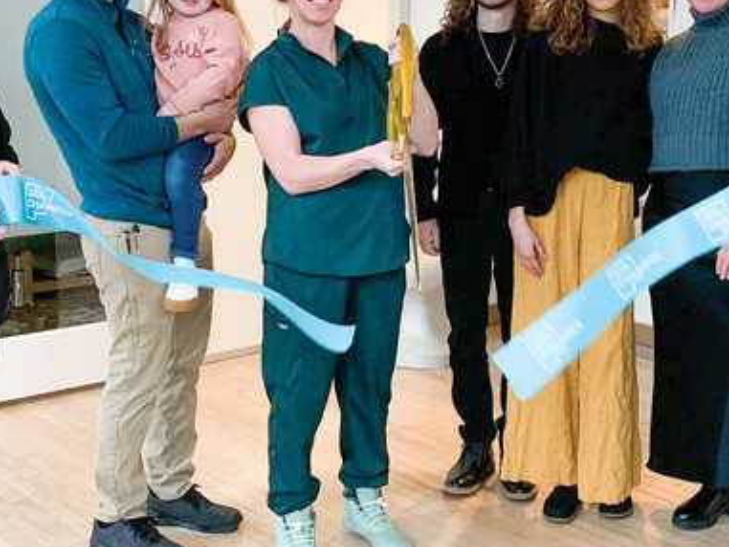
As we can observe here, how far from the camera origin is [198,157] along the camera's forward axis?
3311 millimetres

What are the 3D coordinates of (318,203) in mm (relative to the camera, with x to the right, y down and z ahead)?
(-110, -169, 3087)

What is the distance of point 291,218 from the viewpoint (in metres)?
3.12

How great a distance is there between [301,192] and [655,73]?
100cm

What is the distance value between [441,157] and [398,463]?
3.52ft

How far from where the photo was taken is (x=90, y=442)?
175 inches

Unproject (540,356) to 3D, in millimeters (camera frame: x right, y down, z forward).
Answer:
(352, 167, 2514)

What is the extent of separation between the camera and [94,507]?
385 centimetres

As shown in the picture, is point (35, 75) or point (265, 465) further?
point (265, 465)

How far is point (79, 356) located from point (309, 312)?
2235 millimetres

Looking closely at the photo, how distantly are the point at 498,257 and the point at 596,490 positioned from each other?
722 millimetres

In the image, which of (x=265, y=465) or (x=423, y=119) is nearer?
(x=423, y=119)

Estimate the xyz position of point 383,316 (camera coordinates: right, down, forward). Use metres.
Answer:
(0.05, 0.11, 3.24)

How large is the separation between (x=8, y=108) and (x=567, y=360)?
3.08 metres

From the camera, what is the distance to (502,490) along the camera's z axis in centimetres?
383

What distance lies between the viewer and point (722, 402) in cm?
333

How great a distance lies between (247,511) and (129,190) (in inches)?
43.0

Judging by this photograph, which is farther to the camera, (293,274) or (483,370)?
(483,370)

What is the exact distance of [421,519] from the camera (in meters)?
3.67

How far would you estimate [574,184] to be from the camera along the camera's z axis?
3.38 meters

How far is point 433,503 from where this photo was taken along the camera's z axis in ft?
12.5
